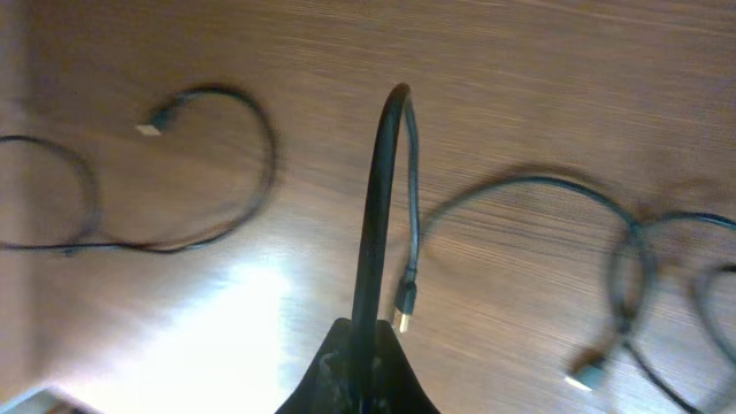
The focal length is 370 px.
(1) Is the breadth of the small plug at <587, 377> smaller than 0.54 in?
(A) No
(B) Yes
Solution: (A) No
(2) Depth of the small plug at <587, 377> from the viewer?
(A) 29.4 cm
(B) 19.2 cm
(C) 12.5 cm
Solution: (A) 29.4 cm
